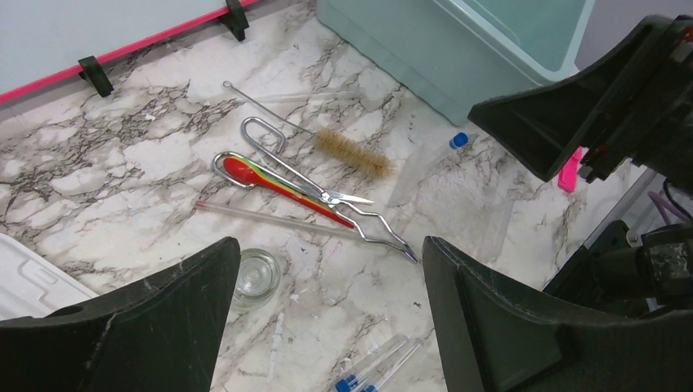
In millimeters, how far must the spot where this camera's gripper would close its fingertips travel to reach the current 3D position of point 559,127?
173

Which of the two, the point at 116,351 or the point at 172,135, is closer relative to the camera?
the point at 116,351

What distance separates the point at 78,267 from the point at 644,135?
409 mm

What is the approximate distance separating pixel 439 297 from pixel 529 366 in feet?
0.198

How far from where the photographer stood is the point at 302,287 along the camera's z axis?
1.119 ft

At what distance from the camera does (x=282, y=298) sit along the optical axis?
1.089 ft

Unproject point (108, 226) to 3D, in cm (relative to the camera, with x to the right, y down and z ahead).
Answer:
(-20.7, 2.3, 30.0)

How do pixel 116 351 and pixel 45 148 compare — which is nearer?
pixel 116 351

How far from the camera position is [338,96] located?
16.55 inches

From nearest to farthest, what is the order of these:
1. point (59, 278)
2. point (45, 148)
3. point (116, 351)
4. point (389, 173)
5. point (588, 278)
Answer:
point (116, 351)
point (59, 278)
point (45, 148)
point (389, 173)
point (588, 278)

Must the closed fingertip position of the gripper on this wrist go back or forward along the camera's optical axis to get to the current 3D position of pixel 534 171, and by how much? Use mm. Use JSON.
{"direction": "forward", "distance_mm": 88}

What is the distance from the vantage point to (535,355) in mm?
63

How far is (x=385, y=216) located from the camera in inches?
15.50

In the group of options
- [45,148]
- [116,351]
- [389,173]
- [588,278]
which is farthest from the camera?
[588,278]

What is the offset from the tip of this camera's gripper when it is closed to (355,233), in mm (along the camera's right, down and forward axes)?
(14, 16, 222)

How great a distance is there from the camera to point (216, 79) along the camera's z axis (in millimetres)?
374

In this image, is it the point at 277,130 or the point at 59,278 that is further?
the point at 277,130

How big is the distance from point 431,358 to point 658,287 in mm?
266

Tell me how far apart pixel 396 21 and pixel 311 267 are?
272mm

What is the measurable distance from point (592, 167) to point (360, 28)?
0.978 feet

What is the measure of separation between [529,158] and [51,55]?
1.265ft

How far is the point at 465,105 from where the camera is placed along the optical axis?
16.75 inches

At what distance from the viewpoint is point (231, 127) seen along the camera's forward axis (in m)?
0.364

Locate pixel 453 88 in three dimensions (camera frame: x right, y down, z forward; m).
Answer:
(0.121, -0.130, 0.411)

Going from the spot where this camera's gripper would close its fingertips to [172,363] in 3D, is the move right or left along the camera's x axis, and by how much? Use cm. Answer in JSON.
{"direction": "left", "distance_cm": 3.8}

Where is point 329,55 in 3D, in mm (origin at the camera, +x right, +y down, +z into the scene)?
(-25, -178, 435)

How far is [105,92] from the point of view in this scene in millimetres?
317
